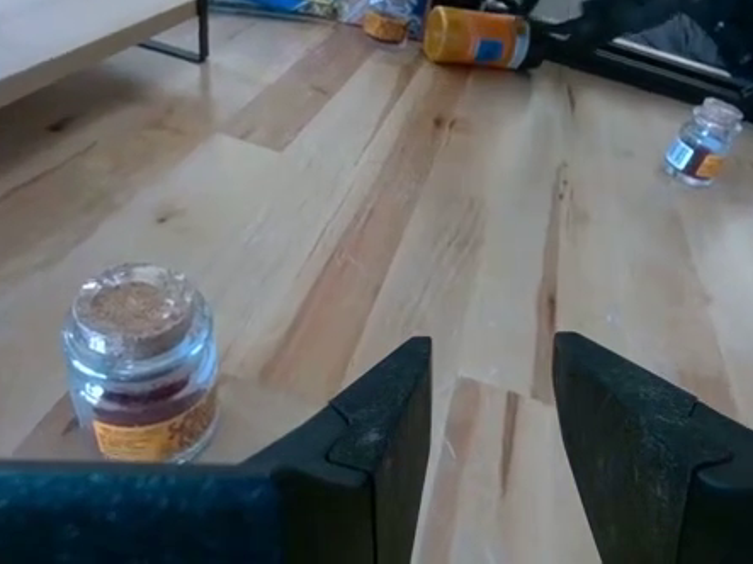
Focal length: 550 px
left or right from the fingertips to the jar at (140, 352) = left
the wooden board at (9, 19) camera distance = 28.7 cm
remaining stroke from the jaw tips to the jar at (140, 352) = 3.1 cm
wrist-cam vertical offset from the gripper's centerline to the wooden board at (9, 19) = 7.8 cm up
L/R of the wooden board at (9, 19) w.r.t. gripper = left
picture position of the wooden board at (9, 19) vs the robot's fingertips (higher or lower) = higher
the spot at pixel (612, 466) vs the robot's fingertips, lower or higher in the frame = lower
